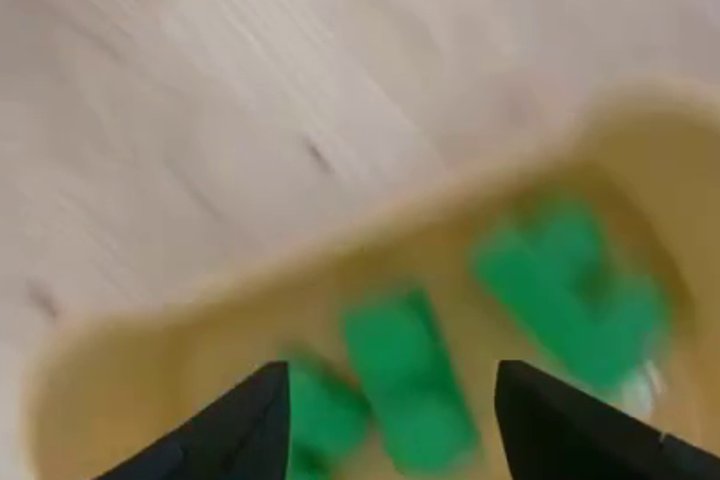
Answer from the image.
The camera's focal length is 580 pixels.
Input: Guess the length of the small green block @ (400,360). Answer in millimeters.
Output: 59
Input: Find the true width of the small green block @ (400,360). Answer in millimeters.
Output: 29
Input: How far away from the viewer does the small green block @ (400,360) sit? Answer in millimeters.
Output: 182
